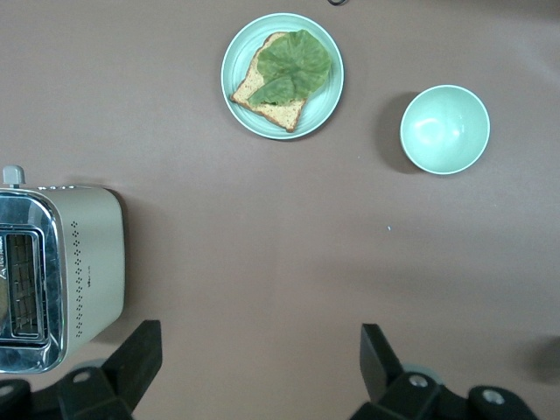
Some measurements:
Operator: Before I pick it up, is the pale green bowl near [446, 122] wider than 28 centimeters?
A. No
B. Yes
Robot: A. No
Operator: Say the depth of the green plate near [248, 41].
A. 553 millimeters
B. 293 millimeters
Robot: A. 553 millimeters
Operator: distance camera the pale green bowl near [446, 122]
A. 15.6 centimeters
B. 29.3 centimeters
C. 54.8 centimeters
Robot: C. 54.8 centimeters
